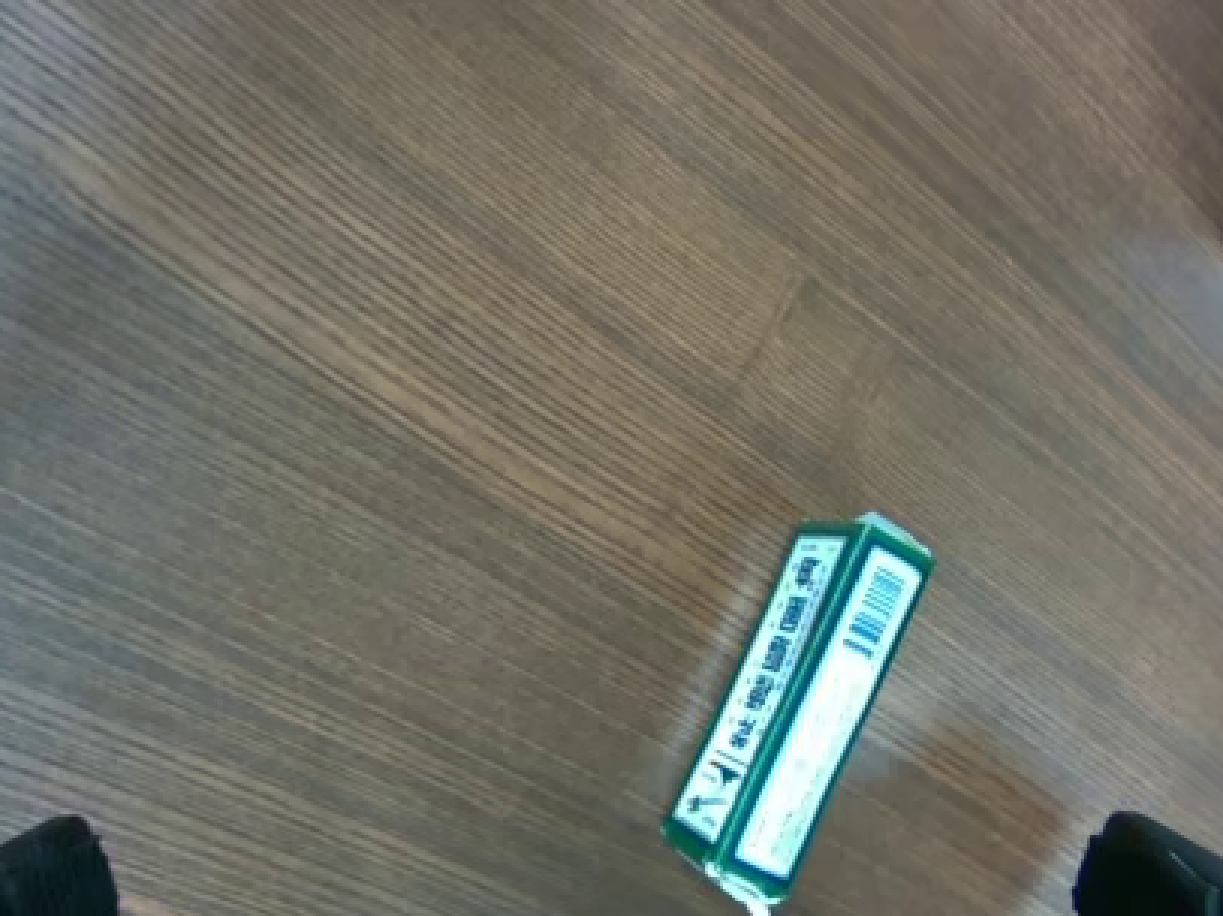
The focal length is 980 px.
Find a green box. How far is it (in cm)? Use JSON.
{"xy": [751, 806], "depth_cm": 23.6}
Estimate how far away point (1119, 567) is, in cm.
32.6
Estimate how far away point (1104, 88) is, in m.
0.320
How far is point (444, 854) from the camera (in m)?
0.241
